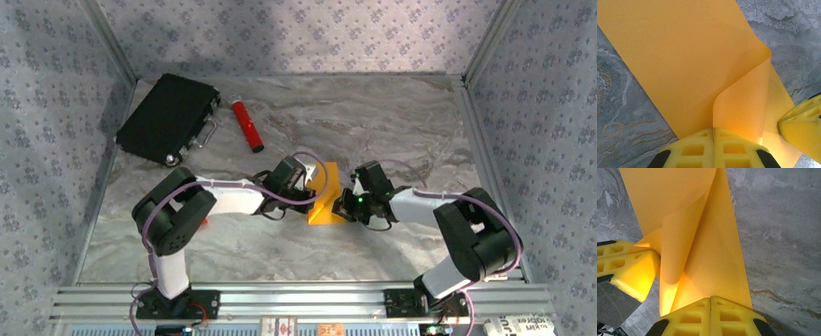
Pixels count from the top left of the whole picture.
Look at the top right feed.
Operator: Shift the hand to face the paper at (684, 52): how much over and up or down?
Robot: left: 0.019 meters; up: 0.051 meters
Operator: How far is it, along the gripper's heading, from the fingertips to the paper at (684, 52)?
Robot: about 0.024 meters
